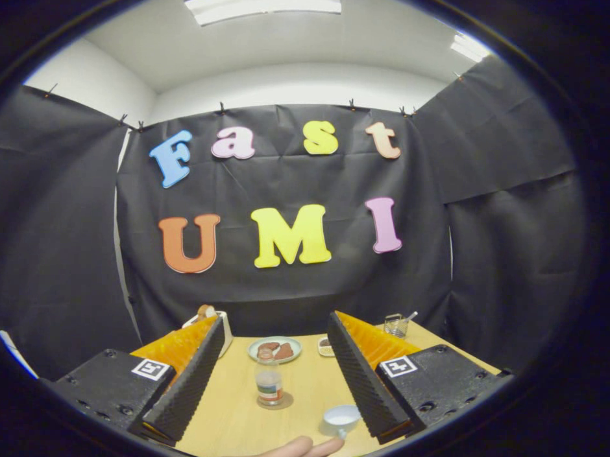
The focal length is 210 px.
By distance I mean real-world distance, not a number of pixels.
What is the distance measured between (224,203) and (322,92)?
3.863 feet

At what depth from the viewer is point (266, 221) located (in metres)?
0.93

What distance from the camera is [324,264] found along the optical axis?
0.93 m

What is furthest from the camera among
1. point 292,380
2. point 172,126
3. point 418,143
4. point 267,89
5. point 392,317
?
point 267,89

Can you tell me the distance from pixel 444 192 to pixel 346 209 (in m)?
0.65

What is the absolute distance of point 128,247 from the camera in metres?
0.78

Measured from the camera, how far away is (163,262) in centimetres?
83.3

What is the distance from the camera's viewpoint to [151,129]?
0.93m

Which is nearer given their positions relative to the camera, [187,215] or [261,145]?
[187,215]

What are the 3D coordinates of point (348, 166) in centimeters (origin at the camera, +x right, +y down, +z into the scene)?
(23.2, -36.1, 103.8)

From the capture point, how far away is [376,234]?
980mm

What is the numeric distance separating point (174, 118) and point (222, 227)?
91.4cm

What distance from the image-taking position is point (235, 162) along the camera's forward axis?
38.02 inches

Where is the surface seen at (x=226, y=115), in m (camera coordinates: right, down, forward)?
(-0.431, -0.775, 1.017)

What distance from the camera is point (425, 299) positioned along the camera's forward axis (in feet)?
3.17

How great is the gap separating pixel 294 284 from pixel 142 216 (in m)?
0.85

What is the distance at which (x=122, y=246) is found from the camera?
78.0 cm

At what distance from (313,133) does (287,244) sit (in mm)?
703

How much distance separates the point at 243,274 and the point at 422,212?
38.95 inches

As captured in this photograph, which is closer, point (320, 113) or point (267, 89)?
point (320, 113)

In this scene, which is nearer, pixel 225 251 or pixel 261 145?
pixel 225 251

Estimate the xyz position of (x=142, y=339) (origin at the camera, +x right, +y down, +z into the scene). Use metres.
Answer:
(-0.852, 0.695, 0.738)

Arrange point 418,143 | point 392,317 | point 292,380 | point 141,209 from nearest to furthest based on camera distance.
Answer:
1. point 292,380
2. point 392,317
3. point 141,209
4. point 418,143
